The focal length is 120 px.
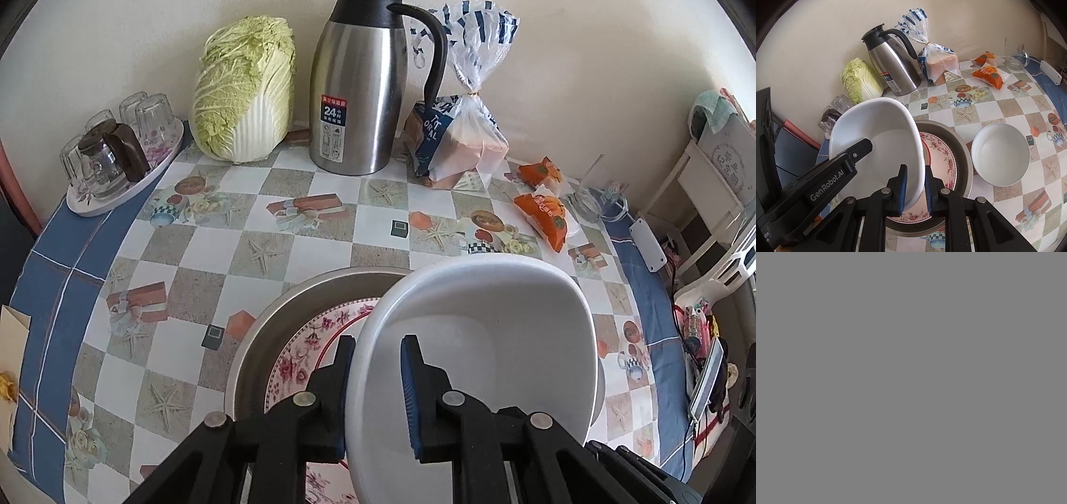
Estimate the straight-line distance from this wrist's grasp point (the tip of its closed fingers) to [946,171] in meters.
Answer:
0.092

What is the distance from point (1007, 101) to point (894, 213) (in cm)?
34.4

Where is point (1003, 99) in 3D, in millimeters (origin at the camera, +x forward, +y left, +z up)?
(243, -241, 99)

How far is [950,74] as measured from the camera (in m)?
0.330

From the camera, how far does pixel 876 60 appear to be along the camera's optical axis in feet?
1.030

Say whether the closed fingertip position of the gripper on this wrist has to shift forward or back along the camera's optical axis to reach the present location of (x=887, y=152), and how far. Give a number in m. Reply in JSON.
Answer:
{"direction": "forward", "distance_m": 0.020}

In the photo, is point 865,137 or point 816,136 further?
point 816,136

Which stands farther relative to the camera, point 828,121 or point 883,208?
point 828,121

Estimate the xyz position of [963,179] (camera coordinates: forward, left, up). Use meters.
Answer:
(0.160, -0.075, -0.064)

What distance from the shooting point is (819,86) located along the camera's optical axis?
0.519 meters

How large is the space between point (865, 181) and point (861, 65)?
1.260ft

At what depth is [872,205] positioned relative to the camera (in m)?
0.060

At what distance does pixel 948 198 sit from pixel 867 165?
12.4 cm

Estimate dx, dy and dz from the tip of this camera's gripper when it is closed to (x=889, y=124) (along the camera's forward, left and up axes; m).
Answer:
(0.003, 0.028, 0.051)

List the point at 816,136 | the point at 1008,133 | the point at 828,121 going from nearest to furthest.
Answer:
the point at 1008,133
the point at 828,121
the point at 816,136

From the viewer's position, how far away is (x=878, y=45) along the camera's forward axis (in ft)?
0.899

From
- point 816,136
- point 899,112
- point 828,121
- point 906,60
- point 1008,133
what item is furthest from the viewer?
point 816,136

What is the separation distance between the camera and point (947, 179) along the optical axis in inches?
7.42

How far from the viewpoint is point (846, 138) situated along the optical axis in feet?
0.435

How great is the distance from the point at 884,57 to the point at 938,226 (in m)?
0.436

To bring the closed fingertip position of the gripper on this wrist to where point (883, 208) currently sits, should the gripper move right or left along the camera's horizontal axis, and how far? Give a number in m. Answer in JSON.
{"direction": "left", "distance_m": 0.019}

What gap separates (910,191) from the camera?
0.100m

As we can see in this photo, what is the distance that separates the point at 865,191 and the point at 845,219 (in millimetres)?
91

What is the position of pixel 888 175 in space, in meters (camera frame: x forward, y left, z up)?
(0.145, 0.032, -0.049)

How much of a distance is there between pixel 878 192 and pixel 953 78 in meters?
0.394

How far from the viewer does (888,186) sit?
8.3 cm
